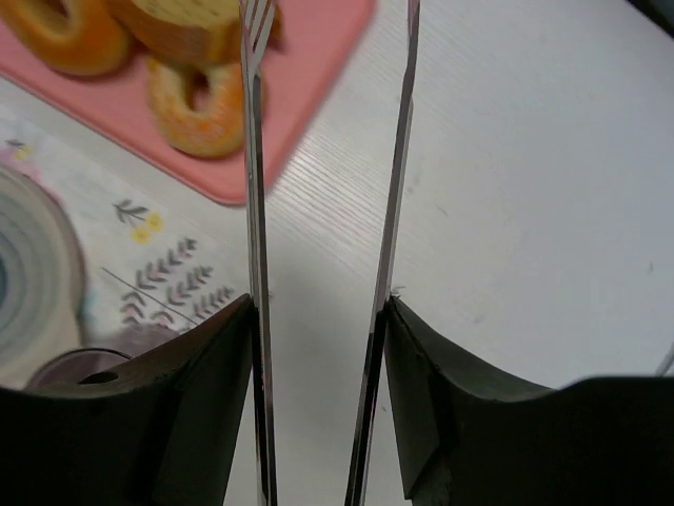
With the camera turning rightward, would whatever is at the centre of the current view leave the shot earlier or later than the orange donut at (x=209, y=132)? later
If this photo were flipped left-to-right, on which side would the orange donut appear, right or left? right
